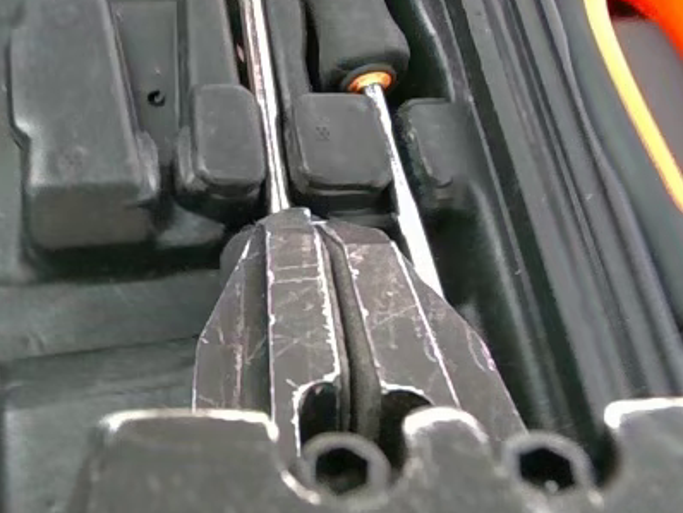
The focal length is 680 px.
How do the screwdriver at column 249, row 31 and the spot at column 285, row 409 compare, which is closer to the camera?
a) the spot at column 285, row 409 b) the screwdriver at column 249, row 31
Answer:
a) the spot at column 285, row 409
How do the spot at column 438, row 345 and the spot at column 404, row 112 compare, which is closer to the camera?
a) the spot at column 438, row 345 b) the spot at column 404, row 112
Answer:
a) the spot at column 438, row 345
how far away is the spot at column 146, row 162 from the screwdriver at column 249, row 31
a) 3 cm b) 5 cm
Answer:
a) 3 cm
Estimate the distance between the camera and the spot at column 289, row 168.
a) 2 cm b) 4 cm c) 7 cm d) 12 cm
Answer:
d) 12 cm
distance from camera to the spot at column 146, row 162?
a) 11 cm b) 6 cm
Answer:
a) 11 cm
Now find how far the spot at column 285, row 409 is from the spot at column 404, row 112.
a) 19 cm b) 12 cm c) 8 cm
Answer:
c) 8 cm
